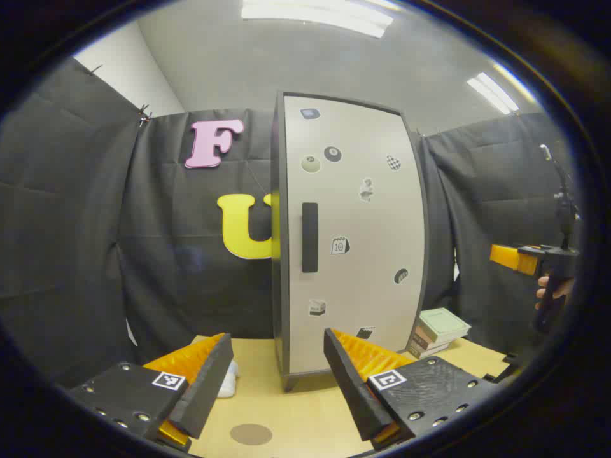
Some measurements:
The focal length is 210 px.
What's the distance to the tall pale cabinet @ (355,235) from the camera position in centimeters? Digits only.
46.1
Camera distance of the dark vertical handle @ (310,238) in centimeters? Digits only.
41.6
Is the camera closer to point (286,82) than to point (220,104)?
yes
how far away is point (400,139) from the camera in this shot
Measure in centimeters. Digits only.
51.1
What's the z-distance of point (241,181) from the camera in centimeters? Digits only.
91.2
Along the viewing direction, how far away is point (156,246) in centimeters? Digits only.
74.9
